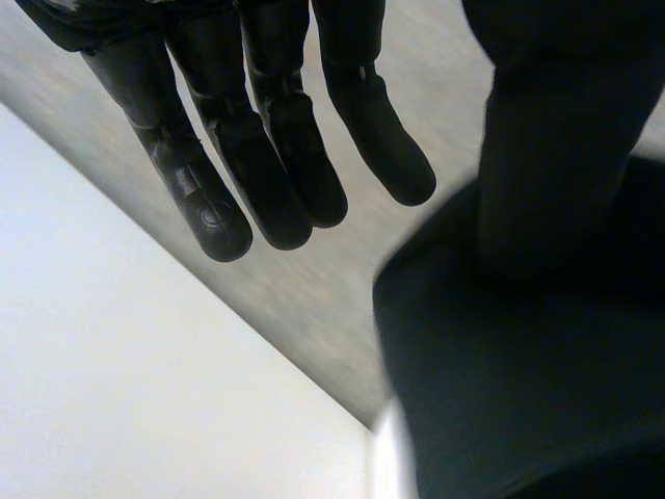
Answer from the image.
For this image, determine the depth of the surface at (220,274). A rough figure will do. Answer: Roughly 22 inches from the viewpoint.
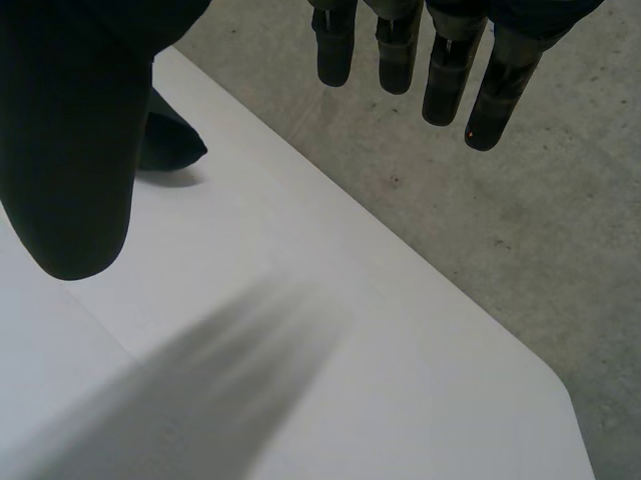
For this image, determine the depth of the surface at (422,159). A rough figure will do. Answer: Roughly 27 inches from the viewpoint.
